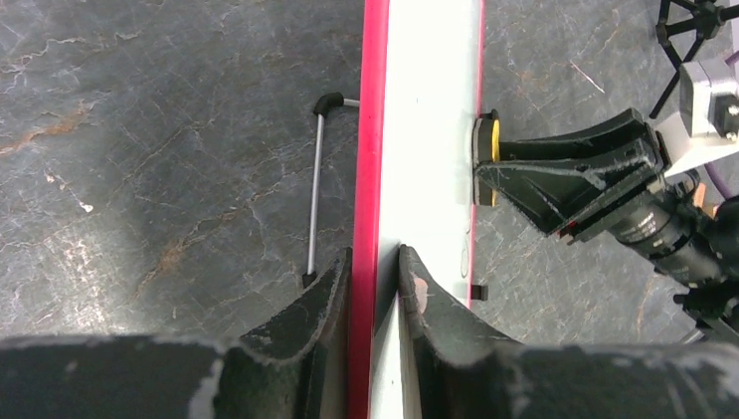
[request] Which lies at a shorter distance from the camera: the point at (x=275, y=89) or the point at (x=476, y=297)?
[reply] The point at (x=275, y=89).
[request] Give me the depth of the point at (x=486, y=56). Answer in cm.
[reply] 40.3 cm.
[request] What depth would a depth sensor at the camera report for the point at (x=381, y=280) in cm?
[reply] 12.4 cm.
[request] Pick the farther one: the point at (x=249, y=99) or the point at (x=334, y=309).
[reply] The point at (x=249, y=99).
